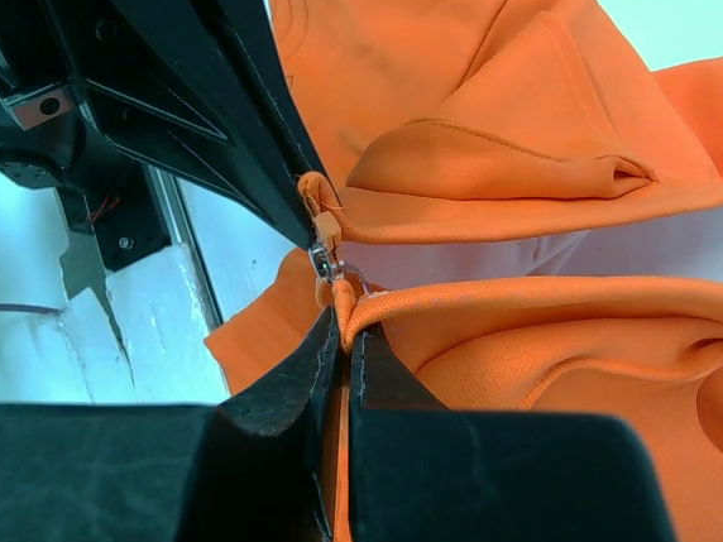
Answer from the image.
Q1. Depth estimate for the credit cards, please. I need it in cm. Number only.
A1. can't see any credit cards

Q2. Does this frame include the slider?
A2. yes

